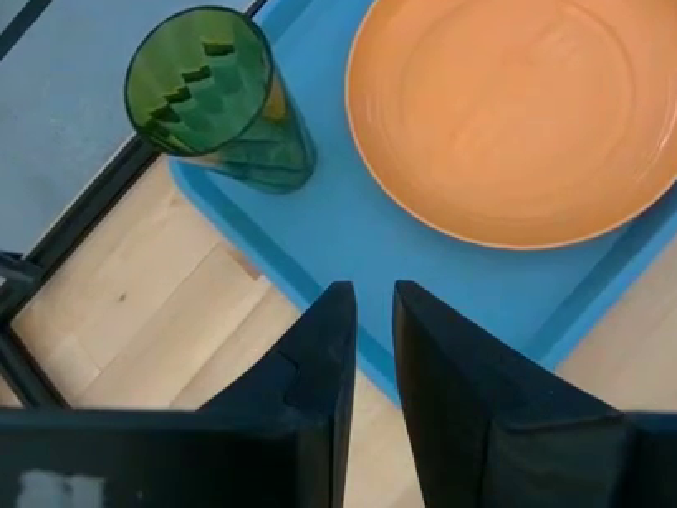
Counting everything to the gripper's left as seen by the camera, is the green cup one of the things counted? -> yes
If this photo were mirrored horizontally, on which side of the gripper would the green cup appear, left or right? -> right
